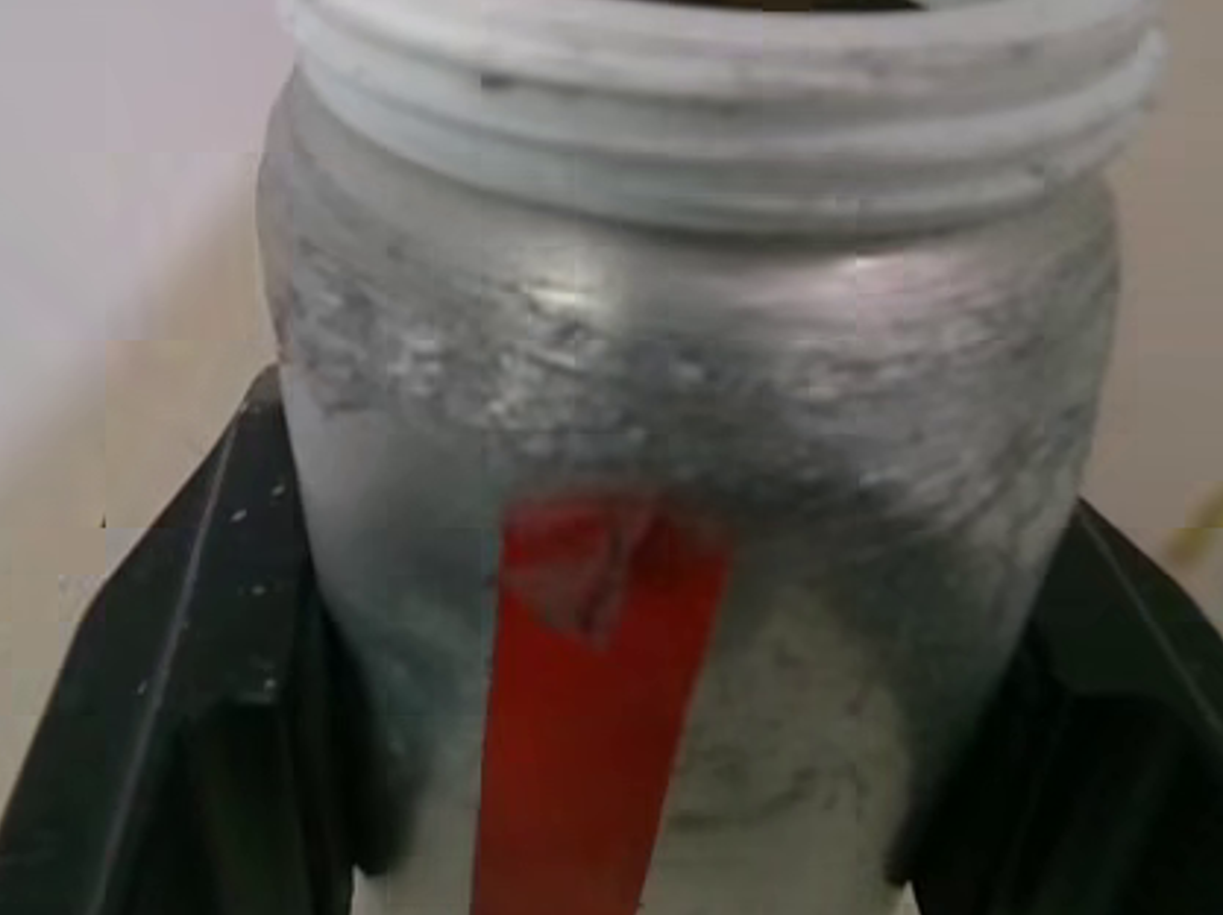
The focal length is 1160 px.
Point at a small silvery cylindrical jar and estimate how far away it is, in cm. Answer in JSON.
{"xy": [687, 212], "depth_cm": 5.1}
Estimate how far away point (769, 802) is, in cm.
6.1
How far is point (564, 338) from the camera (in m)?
0.05
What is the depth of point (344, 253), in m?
0.06
